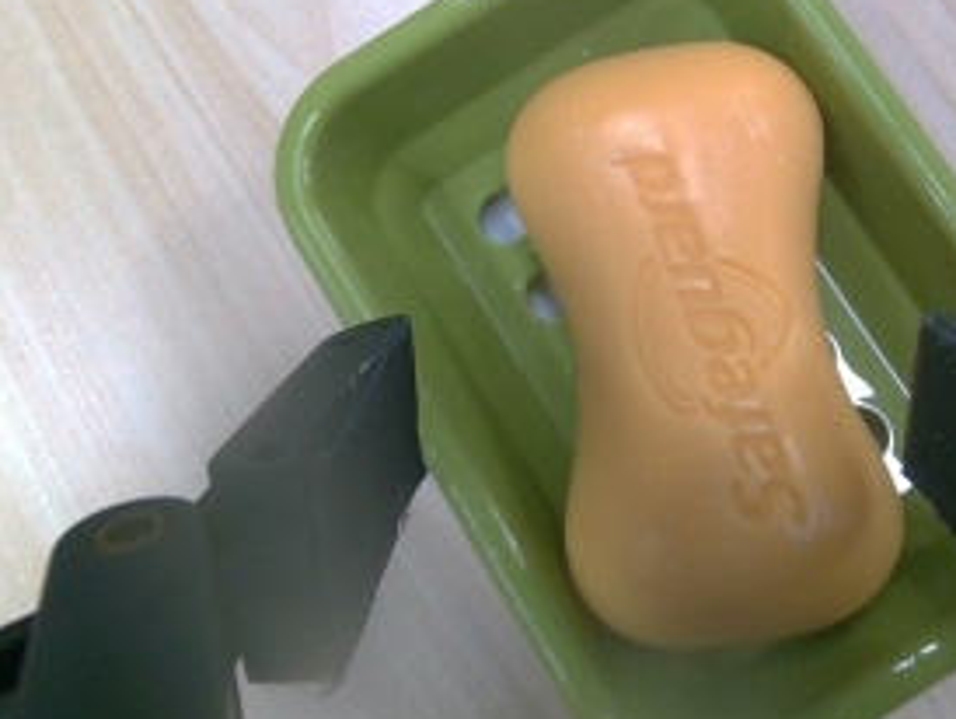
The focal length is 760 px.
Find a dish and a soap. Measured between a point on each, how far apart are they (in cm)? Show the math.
Dish: at (382, 144), depth ~ 13.3 cm
Soap: at (696, 333), depth ~ 10.8 cm
Difference across the image ~ 6.1 cm
Depth difference = 13.3 - 10.8 = 2.5 cm
Total distance = sqrt(difference across the image**2 + depth difference**2) = sqrt(6.1**2 + 2.5**2) = 6.6 cm
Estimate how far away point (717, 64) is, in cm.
11.7
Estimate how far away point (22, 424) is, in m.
0.16
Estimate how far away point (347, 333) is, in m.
0.09
